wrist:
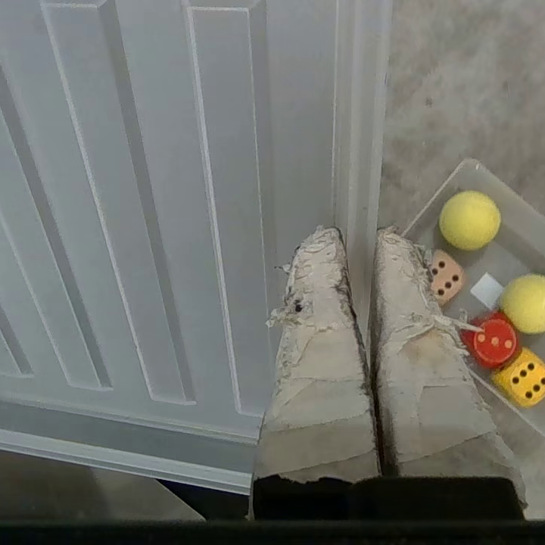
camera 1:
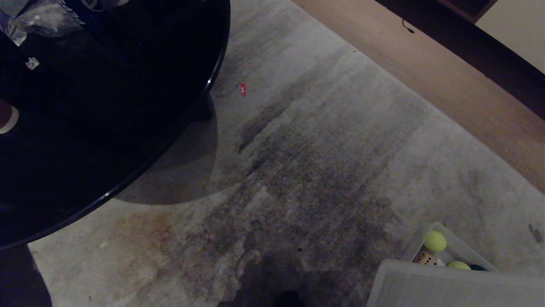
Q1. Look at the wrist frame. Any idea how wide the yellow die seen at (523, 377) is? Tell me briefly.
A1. The yellow die seen at (523, 377) has a width of 0.054 metres.

